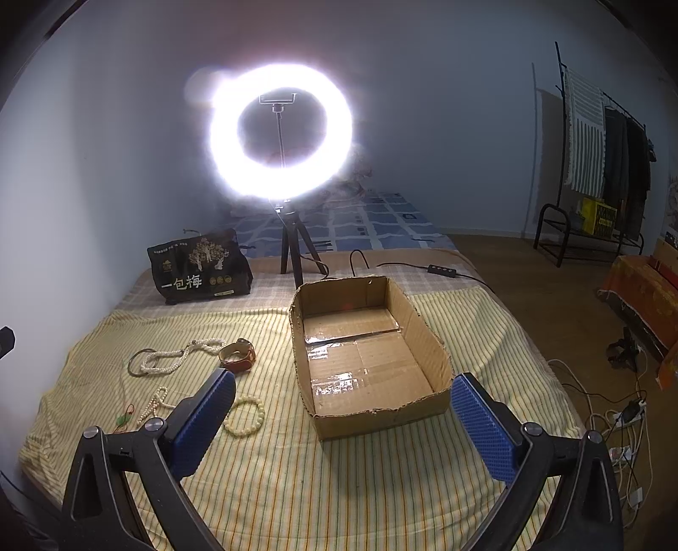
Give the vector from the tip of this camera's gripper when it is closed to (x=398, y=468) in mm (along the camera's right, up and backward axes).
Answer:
(60, -150, -100)

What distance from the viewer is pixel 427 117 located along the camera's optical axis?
1.383 meters

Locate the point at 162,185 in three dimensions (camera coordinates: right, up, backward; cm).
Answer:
(-65.1, 39.6, -72.6)

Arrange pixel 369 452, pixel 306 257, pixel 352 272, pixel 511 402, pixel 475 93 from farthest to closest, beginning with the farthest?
1. pixel 475 93
2. pixel 306 257
3. pixel 352 272
4. pixel 511 402
5. pixel 369 452

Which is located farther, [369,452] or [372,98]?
[372,98]

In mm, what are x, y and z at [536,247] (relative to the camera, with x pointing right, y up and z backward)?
(1502, 364, -1575)

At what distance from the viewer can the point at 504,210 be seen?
67.18 inches

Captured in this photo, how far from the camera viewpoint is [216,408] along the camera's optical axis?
86 mm

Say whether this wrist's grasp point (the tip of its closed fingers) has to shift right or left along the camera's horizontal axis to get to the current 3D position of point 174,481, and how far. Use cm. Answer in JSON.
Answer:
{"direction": "left", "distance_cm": 4.2}

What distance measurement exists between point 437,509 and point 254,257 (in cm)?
74.4

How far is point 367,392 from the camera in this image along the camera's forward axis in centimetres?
31.8

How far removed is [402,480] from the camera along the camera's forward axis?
8.54 inches

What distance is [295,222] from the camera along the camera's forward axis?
524mm

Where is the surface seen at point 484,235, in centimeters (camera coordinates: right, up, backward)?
(113.8, 46.7, -182.0)

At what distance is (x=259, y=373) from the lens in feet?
1.177

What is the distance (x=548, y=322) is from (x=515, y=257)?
0.726 m

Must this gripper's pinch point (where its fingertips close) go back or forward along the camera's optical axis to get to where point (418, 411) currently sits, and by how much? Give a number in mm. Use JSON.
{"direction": "forward", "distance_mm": 128}

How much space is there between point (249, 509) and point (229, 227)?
1.154 metres

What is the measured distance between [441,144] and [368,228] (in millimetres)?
1110

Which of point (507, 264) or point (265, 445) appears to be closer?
point (265, 445)

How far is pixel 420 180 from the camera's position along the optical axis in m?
1.630

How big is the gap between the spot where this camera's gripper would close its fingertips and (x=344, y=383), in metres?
0.221

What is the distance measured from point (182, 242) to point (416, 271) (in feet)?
1.784

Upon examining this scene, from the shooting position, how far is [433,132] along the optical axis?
4.722 ft

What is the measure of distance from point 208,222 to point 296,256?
829mm

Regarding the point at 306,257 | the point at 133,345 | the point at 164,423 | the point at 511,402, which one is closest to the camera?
the point at 164,423

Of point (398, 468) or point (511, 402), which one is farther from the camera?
point (511, 402)
